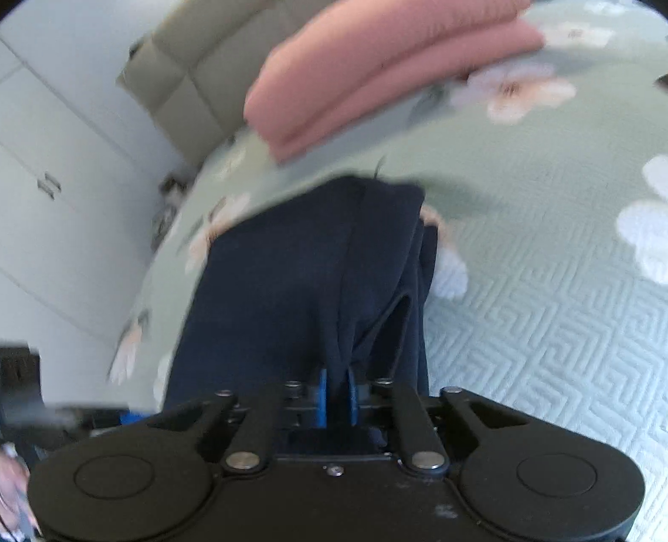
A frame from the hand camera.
Looking through the camera, the surface at 128,390 is about 517 mm away.
The camera depth at the surface at 207,99 is 1060 mm.
Looking at the surface at 383,460 and the surface at 104,98, the camera sits closer to the surface at 383,460.
Measured from the camera, the closer of the surface at 128,116 and the surface at 238,147 is the surface at 238,147.
The straight-line distance between the surface at 128,390 and the surface at 207,99 is 1080 mm.
